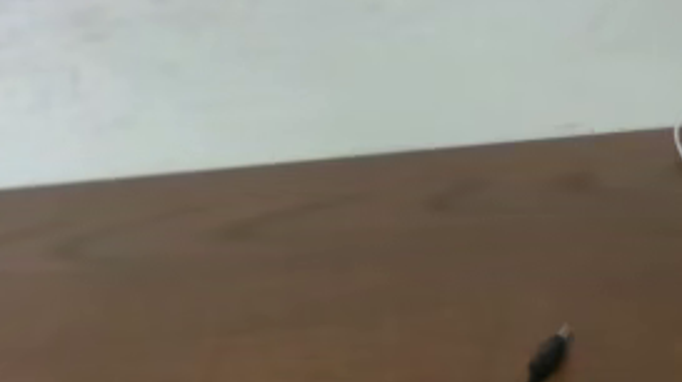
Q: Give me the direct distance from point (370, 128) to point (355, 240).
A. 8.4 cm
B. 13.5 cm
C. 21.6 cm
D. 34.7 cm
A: B
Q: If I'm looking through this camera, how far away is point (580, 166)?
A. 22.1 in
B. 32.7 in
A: A
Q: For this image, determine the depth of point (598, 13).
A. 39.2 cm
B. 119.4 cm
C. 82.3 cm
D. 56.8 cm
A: D
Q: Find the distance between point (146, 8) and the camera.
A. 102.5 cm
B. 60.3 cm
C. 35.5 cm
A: B
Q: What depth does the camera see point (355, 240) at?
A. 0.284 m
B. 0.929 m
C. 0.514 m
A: C
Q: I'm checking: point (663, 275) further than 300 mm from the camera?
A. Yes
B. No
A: A
